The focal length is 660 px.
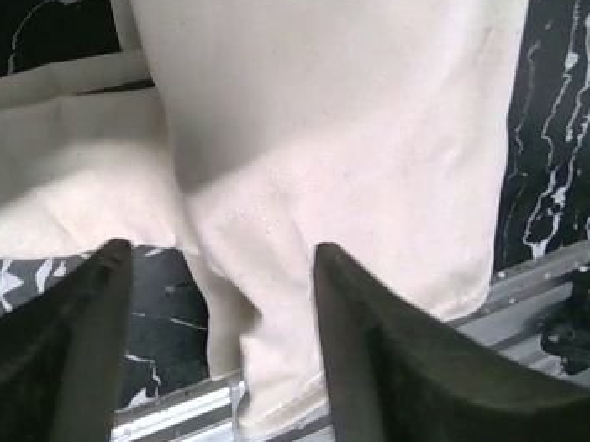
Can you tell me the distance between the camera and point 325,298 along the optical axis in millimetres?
136

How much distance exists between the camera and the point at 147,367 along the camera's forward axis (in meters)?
0.23

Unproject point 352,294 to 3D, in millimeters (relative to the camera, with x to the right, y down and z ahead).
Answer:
(9, 12, 111)

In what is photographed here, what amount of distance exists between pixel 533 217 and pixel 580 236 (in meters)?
0.05

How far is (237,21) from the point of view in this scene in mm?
152

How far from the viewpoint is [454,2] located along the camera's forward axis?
0.20 m

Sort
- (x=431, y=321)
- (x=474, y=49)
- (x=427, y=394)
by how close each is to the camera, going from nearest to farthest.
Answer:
1. (x=427, y=394)
2. (x=431, y=321)
3. (x=474, y=49)

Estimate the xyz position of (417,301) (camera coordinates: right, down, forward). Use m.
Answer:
(0.046, 0.031, 0.263)

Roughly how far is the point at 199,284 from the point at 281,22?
100 millimetres

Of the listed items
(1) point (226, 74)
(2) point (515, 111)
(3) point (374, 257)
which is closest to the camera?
(1) point (226, 74)

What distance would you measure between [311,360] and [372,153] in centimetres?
7.5

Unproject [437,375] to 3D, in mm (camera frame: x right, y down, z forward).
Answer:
(16, 17, 77)

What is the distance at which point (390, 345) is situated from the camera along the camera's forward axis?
0.09 m

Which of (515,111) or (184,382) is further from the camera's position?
(515,111)

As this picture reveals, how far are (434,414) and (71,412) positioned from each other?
0.05 meters

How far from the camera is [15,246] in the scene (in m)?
0.16

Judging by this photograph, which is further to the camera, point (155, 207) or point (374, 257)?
point (374, 257)

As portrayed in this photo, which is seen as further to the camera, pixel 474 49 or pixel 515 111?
pixel 515 111

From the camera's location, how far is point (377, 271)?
0.779 ft

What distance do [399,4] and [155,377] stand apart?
0.498 feet

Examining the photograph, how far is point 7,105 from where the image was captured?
157 mm

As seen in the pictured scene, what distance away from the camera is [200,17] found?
0.478 ft

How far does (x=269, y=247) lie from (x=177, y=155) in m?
0.04
